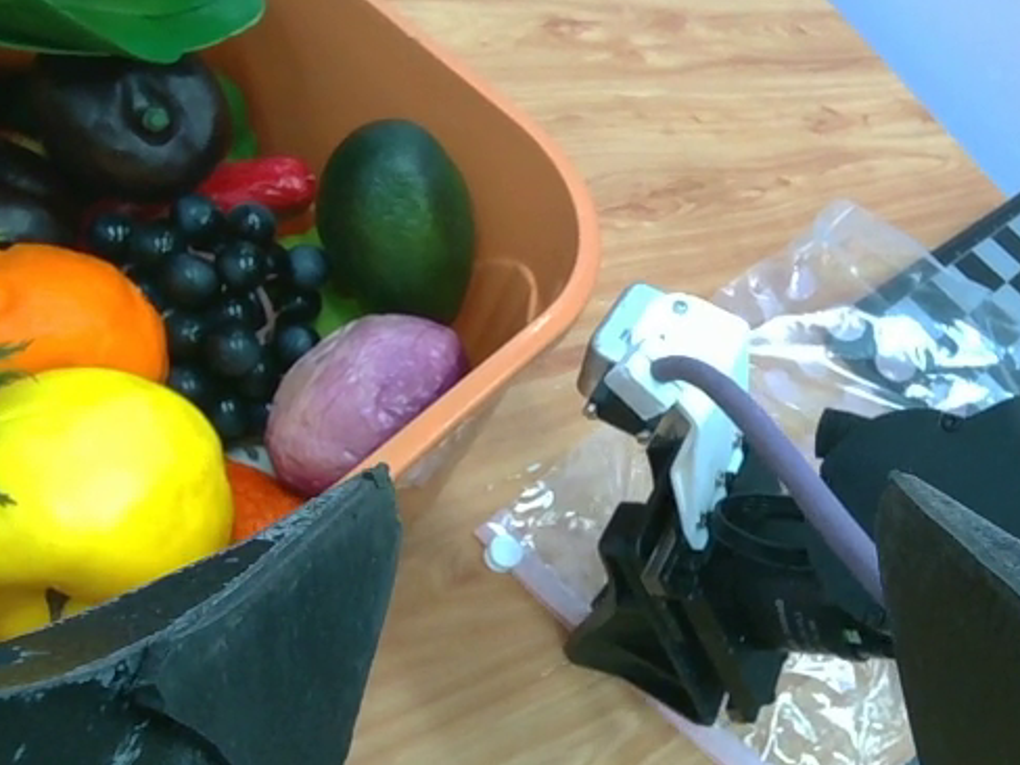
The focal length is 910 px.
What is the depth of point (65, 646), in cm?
7.6
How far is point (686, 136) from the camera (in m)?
0.680
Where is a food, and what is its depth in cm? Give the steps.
Pixel: (385, 366)
Endpoints: (272, 460), (436, 322)
Size in the image = √((436 - 272)² + (460 - 322)²) = 214 px
True size ≈ 7.0 cm
Depth = focal length × true size / size in the image = 910 × 7.0 / 214 = 29.8 cm
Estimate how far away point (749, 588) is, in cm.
30.0
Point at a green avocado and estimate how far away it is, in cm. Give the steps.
Pixel: (391, 195)
Endpoints: (316, 221), (473, 221)
Size in the image = 473 - 316 = 157 px
True size ≈ 5.6 cm
Depth = focal length × true size / size in the image = 910 × 5.6 / 157 = 32.5 cm
